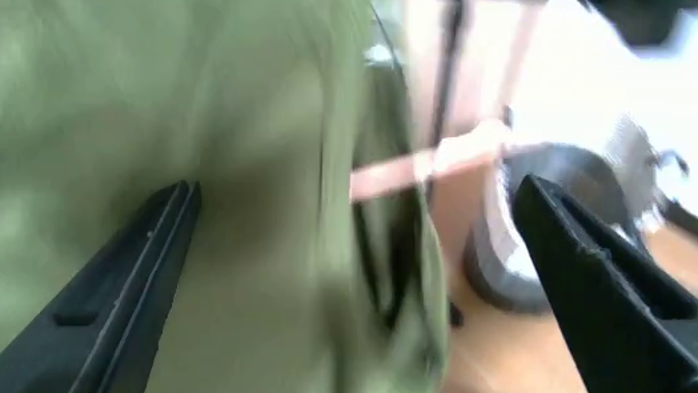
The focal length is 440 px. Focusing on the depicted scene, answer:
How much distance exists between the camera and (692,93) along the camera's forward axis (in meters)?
1.259

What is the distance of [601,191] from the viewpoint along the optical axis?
1.264m

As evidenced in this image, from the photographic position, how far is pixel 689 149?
131.2 centimetres

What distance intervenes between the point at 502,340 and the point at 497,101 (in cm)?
73.2

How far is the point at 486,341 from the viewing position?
1152 mm

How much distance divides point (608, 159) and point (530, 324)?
497 mm

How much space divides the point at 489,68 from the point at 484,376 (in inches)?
33.09

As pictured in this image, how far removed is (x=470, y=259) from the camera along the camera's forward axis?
1247 mm

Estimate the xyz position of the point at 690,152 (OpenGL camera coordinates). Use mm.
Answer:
(993, 127, -1311)

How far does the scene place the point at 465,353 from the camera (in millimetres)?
1129

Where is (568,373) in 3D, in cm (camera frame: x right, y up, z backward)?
(55.9, -45.4, -111.4)

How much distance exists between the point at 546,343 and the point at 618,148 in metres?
0.550

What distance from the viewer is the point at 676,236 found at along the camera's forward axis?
1.385 metres

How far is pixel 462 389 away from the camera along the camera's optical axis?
1.076 metres

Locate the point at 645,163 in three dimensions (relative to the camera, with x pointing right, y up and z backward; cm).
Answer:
(75.3, 8.4, -114.0)

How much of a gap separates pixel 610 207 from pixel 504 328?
0.465 meters

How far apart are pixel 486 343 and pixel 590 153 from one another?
0.581m

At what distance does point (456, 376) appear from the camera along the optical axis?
42.88 inches
